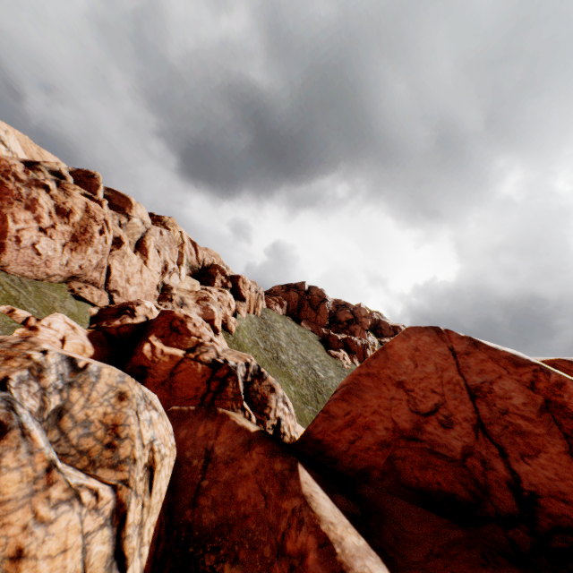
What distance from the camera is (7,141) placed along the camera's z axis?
192 ft

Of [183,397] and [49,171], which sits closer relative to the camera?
[183,397]

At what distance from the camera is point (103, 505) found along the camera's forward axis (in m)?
6.59

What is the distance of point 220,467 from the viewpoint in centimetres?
1122

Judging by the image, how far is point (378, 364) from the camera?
18516mm

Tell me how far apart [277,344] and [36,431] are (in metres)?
41.2

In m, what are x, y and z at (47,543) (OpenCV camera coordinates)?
(-4.53, 4.89, 5.45)

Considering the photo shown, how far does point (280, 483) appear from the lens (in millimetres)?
10391

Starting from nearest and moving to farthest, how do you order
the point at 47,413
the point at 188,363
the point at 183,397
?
the point at 47,413 → the point at 183,397 → the point at 188,363

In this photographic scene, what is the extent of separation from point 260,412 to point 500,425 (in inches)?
512

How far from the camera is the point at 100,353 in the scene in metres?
15.4

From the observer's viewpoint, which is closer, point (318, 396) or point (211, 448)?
point (211, 448)

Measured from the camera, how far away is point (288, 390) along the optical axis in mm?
35812

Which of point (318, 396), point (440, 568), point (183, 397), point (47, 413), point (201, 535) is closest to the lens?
point (47, 413)

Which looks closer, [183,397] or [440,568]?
[440,568]

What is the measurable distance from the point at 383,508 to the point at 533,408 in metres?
10.7

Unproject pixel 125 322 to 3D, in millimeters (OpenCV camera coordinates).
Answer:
(-9887, 2231, 17625)

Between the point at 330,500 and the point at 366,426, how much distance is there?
7143mm

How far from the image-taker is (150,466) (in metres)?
8.74

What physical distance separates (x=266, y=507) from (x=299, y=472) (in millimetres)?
1552

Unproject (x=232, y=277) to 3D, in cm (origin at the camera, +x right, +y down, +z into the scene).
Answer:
(-912, -158, 4825)

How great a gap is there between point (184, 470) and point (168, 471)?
1.38 metres

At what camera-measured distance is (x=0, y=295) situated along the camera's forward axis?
1326 centimetres
